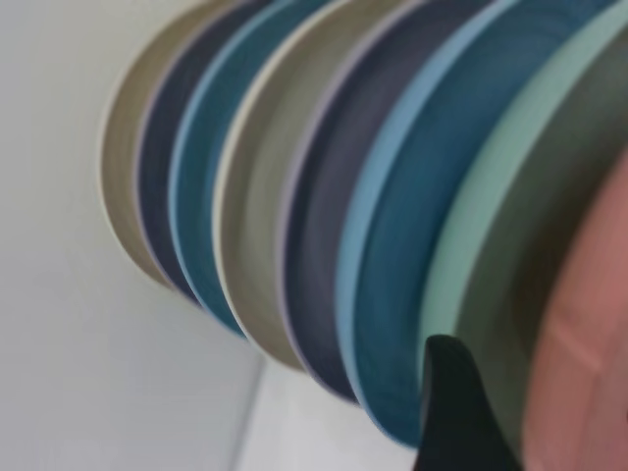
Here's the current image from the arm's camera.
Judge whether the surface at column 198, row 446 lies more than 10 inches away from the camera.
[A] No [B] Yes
B
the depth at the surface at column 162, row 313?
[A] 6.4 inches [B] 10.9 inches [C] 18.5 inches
C
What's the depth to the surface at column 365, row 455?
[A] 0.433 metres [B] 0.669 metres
A
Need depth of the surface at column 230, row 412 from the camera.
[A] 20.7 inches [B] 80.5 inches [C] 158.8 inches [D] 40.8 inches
A
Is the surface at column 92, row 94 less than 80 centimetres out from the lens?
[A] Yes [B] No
A
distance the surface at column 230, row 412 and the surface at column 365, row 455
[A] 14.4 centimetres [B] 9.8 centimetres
A
